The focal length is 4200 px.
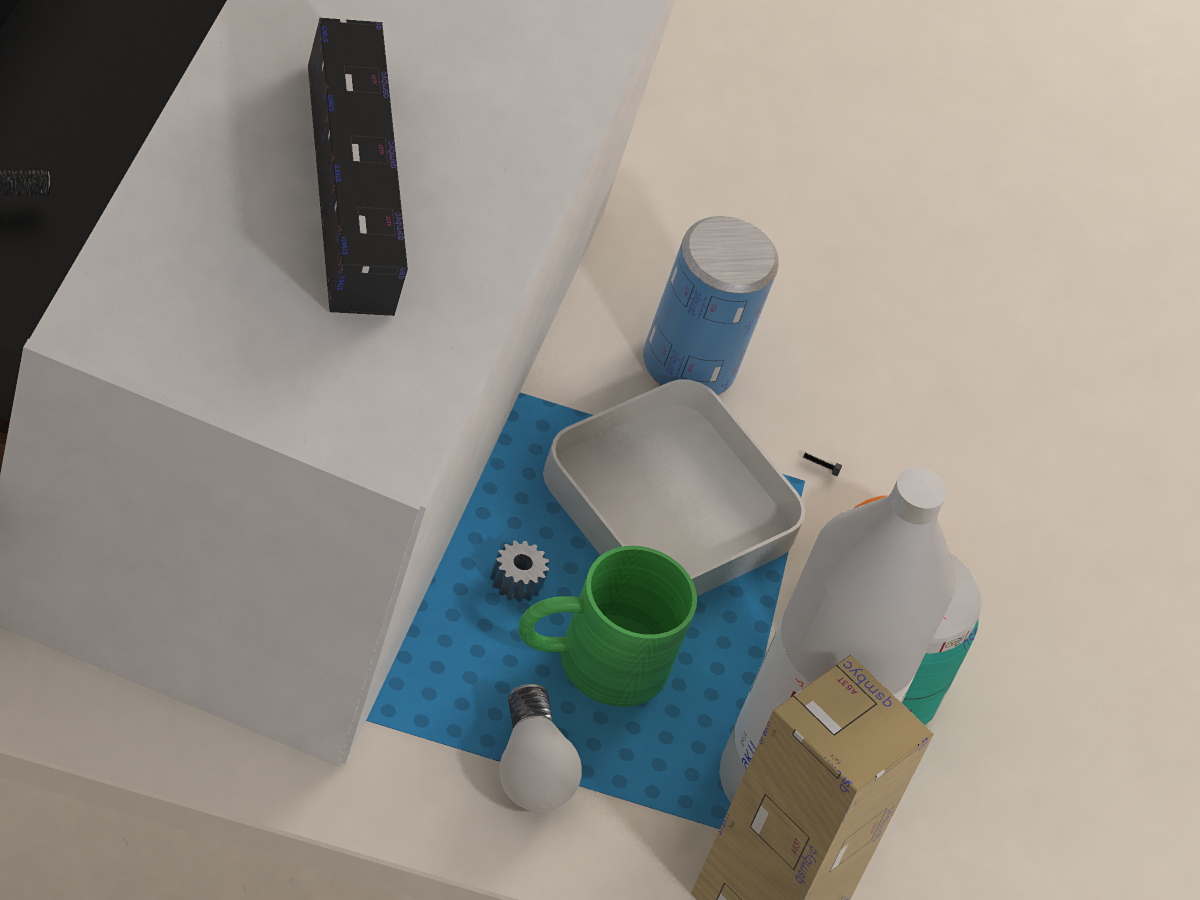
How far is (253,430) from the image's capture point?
240.7 centimetres

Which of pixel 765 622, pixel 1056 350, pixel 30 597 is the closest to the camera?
pixel 30 597

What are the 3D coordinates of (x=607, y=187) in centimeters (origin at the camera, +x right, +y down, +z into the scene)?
(0.5, -17.9, 285.8)

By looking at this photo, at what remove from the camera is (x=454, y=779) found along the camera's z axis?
2.617 m

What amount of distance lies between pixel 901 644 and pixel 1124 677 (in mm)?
346

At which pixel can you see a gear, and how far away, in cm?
(519, 571), 270.1 cm

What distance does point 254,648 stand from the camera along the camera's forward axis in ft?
8.345

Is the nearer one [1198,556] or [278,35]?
[278,35]

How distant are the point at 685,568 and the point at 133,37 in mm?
497

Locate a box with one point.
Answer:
(816, 792)

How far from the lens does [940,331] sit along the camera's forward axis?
2.938 metres

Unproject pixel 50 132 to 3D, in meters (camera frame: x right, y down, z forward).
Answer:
(-0.343, -0.198, 2.623)

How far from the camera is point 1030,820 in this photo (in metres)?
2.696

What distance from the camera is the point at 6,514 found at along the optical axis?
99.47 inches

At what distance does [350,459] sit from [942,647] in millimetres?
441

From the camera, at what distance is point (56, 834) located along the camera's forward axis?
11.844ft

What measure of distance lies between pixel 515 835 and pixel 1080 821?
0.376 meters

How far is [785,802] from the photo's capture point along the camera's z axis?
2482 mm

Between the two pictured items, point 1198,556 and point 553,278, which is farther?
point 1198,556
